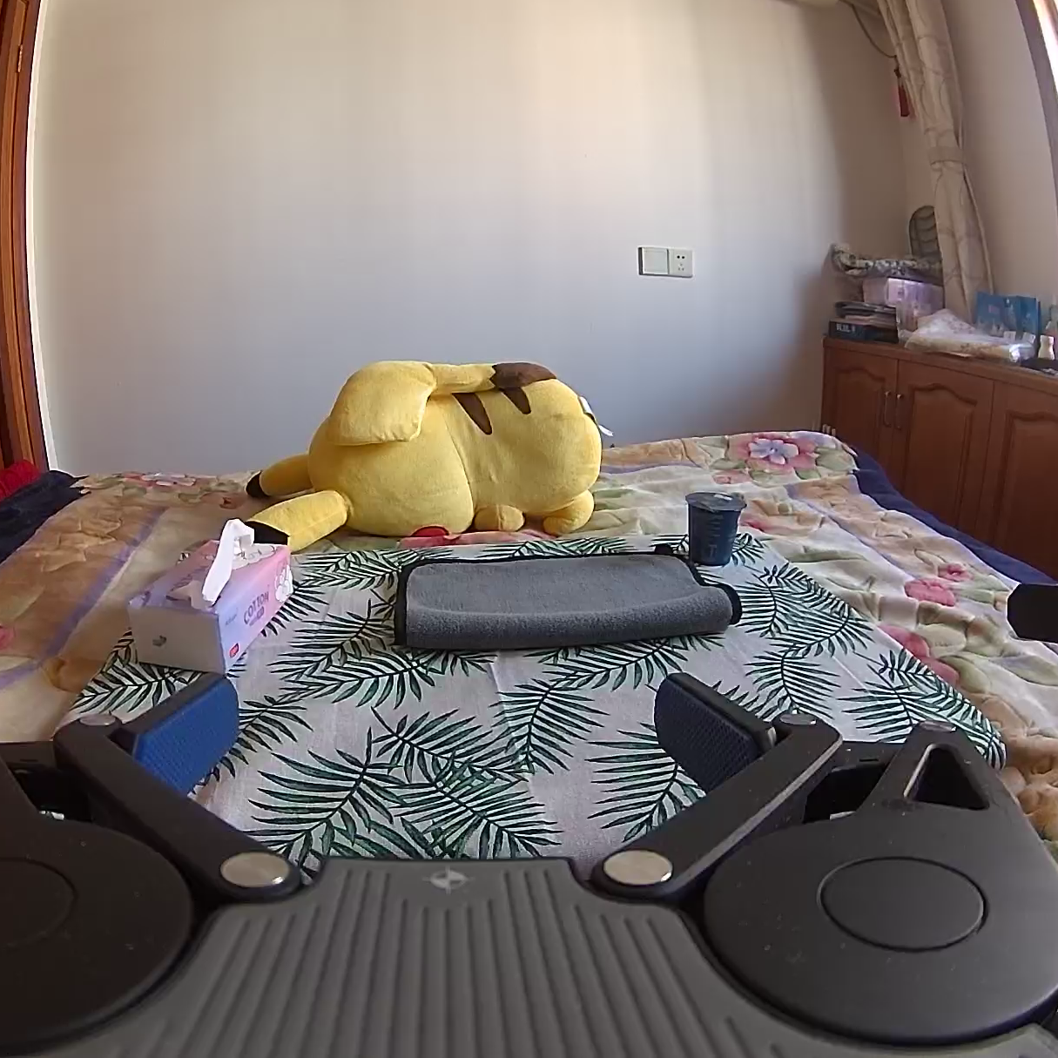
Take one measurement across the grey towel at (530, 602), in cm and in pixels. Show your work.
True size ≈ 28.6 cm
Edge pixels: (396, 608), (734, 595)
Size in pixels = √((734 − 396)² + (608 − 595)²) = 338 px
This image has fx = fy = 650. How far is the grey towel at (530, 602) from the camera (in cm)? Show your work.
Depth = focal length × true size / size in pixels = 650 × 28.6 / 338 = 55.0 cm
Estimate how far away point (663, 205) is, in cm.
164.3
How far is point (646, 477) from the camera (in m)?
1.031
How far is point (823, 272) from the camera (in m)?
1.710
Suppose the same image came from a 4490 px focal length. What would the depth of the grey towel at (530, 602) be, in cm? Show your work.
Depth = focal length × true size / size in pixels = 4490 × 28.6 / 338 = 379.9 cm
